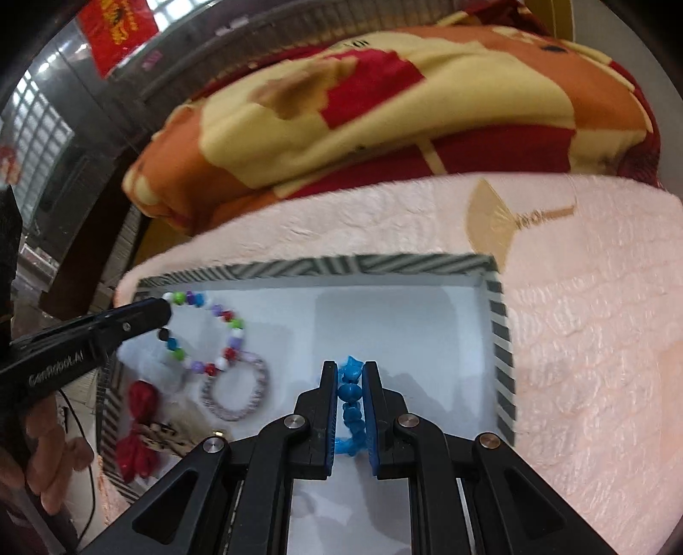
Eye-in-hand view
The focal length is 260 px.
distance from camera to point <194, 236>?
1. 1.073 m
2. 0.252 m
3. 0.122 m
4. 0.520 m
2. 0.252 m
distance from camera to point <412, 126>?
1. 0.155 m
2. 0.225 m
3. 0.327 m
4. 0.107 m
1. 0.155 m
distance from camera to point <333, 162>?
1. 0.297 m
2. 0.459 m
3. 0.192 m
3. 0.192 m
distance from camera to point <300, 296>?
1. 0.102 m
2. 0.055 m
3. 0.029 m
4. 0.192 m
4. 0.192 m
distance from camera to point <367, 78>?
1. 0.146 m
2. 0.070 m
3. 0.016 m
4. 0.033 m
1. 0.146 m
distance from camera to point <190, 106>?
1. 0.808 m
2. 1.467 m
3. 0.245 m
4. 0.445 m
3. 0.245 m
